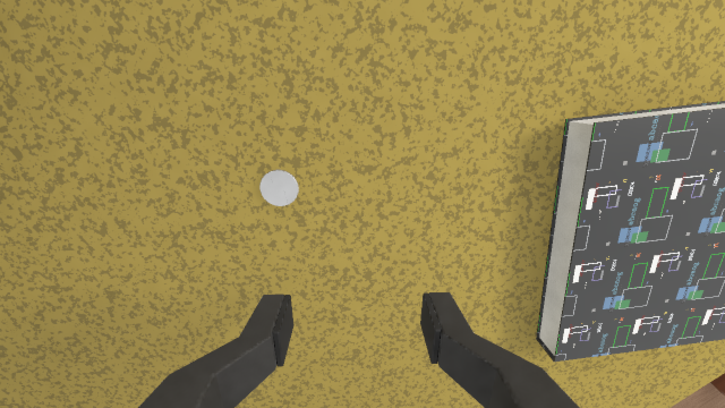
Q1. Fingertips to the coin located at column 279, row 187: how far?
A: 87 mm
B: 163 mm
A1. A

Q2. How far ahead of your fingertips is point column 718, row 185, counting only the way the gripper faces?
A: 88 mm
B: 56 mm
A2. B

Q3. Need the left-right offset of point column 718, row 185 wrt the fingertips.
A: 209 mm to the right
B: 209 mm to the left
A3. A

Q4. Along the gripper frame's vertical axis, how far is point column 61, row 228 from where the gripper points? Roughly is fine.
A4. 11 mm up.

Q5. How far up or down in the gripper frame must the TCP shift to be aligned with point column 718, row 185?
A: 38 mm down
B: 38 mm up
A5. B

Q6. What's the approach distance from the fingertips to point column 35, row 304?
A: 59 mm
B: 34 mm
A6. A

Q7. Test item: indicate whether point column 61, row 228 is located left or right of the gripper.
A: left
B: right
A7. A

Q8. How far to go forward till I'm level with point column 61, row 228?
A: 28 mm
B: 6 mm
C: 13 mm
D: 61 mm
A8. D

